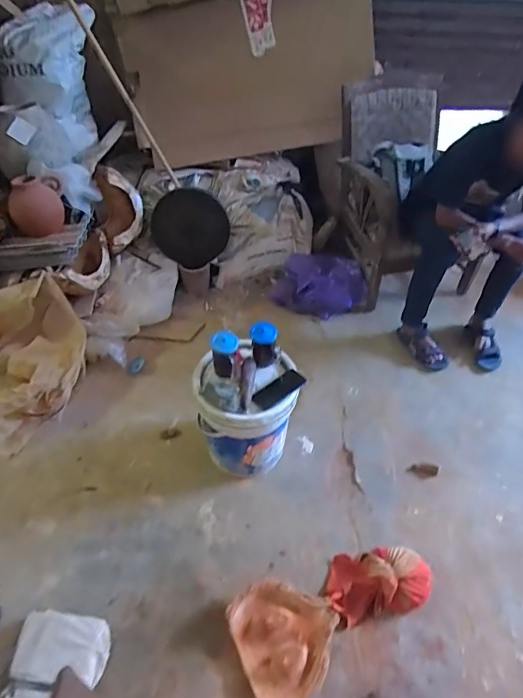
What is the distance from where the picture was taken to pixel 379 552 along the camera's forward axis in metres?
1.251

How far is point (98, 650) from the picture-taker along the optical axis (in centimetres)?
108.7

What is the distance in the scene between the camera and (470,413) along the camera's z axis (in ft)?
5.236

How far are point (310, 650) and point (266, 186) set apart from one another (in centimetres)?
171.0

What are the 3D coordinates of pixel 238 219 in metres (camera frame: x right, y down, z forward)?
(-0.099, -0.566, 1.909)

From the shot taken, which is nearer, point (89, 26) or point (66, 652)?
point (66, 652)

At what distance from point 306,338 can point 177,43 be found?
1.405 metres

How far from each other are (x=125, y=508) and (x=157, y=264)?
1.022 metres

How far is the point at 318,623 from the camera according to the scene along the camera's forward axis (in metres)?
1.116

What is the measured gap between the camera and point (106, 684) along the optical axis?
105.1 centimetres

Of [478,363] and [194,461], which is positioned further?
[478,363]

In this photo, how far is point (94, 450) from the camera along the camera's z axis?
1489 millimetres

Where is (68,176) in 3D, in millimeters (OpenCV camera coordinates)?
(-698, -625, 1584)

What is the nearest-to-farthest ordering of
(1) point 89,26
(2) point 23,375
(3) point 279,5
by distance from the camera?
(2) point 23,375 < (1) point 89,26 < (3) point 279,5

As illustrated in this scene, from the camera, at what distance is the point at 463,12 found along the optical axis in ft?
7.033

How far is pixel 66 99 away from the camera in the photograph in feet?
5.650

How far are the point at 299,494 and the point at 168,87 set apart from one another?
1.843 meters

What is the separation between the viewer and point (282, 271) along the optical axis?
2.028 meters

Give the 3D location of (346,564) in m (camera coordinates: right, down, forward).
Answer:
(0.240, 0.608, 1.236)

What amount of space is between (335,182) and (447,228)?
73.6 cm

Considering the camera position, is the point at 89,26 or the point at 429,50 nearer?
the point at 89,26

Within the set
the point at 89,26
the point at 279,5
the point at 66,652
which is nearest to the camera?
the point at 66,652

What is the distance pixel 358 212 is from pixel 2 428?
1591 millimetres
